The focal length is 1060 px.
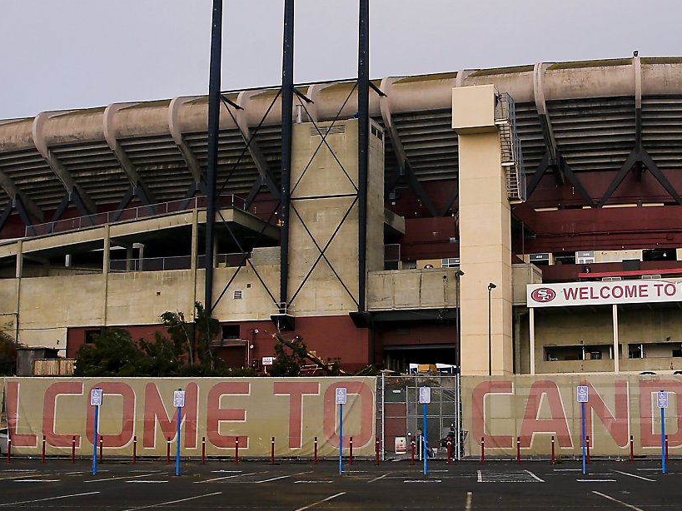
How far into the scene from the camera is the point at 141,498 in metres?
20.4

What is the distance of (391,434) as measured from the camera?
35084 mm

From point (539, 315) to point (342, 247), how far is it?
11.4m

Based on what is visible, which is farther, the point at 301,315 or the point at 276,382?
the point at 301,315

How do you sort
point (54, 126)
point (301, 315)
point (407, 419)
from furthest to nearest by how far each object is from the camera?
point (54, 126), point (301, 315), point (407, 419)

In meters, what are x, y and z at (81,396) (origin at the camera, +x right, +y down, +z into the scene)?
(-8.20, 4.49, 35.31)

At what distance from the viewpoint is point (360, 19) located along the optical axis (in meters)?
56.8

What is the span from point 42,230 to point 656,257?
38.0 meters

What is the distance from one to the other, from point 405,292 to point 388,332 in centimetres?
383

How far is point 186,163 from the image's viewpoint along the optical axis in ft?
226

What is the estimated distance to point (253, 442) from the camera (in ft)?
112

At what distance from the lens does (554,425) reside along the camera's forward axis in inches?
1311

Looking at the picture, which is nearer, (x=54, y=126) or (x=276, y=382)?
(x=276, y=382)

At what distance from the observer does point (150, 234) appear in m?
63.2

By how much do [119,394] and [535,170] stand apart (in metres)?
37.2

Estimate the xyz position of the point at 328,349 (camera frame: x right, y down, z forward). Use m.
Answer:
(-0.58, 4.98, 57.35)

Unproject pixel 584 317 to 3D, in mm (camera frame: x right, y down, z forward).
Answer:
(13527, 3458, 58138)

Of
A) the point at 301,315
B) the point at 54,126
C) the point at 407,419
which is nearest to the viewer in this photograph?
the point at 407,419

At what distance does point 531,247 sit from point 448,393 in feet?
94.0

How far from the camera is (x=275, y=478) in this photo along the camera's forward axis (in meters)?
26.1

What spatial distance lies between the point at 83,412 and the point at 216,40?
2949cm

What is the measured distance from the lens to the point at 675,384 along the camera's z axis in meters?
32.7

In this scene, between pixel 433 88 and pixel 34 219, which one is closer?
pixel 433 88
